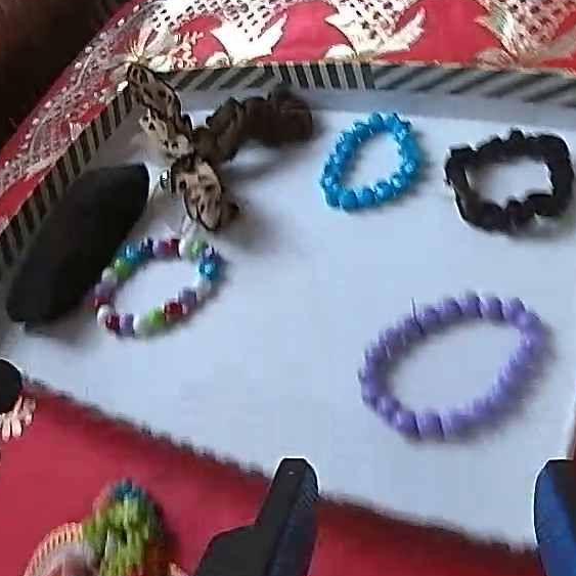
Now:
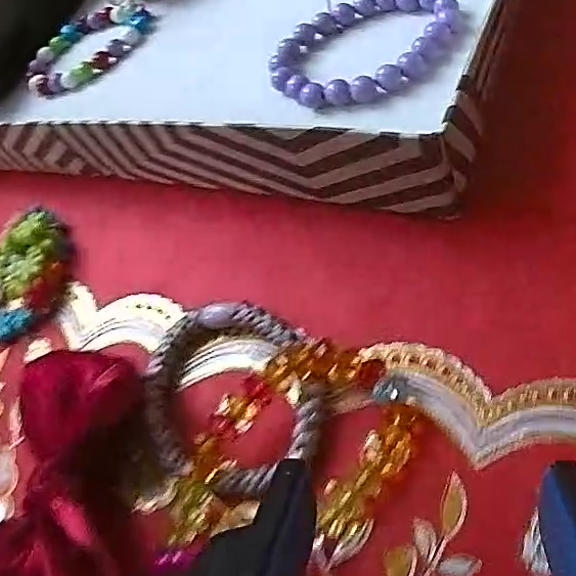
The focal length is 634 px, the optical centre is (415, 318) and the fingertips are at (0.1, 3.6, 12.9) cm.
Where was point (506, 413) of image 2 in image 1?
out of view
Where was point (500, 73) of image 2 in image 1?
out of view
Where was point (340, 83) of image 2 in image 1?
[432, 415]
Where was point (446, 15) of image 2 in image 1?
[530, 339]
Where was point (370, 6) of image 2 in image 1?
[454, 312]
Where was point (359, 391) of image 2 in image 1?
out of view
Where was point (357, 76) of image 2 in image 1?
[448, 409]
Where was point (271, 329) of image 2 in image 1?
out of view
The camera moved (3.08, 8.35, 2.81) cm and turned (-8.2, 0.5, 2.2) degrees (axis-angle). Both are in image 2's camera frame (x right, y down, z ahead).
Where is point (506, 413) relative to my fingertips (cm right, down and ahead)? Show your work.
Match in image 1: out of view, so can't triangulate
Estimated depth ≈ 15.6 cm
Right of the camera = (x - centre x) × depth / focal length = (506 - 415) × 15.6 / 634 = 2.2 cm
Down from the camera = (y - centre y) × depth / focal length = (413 - 318) × 15.6 / 634 = 2.3 cm
Offset = (right, down, depth) - fingertips = (2.2, 2.3, 15.6) - (0.1, 3.6, 12.9) = (2.1, -1.3, 2.7) cm
Would the fingertips close on that exact spot? no
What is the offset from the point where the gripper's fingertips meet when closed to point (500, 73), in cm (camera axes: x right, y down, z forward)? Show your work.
Match in image 1: out of view, so can't triangulate
Estimated depth ≈ 19.8 cm
Right of the camera ≈ 2.8 cm
Down from the camera ≈ -8.2 cm
Offset = (right, down, depth) - fingertips = (2.8, -8.2, 19.8) - (0.1, 3.6, 12.9) = (2.7, -11.8, 6.9) cm
Would the fingertips close on that exact spot? no
